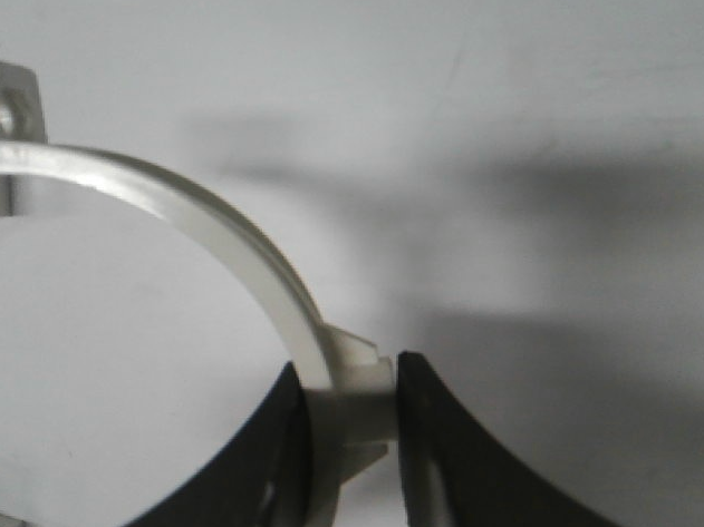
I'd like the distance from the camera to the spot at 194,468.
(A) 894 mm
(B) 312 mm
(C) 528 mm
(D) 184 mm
D
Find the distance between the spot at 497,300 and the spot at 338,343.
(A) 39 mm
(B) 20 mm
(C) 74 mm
C
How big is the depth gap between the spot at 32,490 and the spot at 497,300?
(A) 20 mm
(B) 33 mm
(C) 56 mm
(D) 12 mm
B
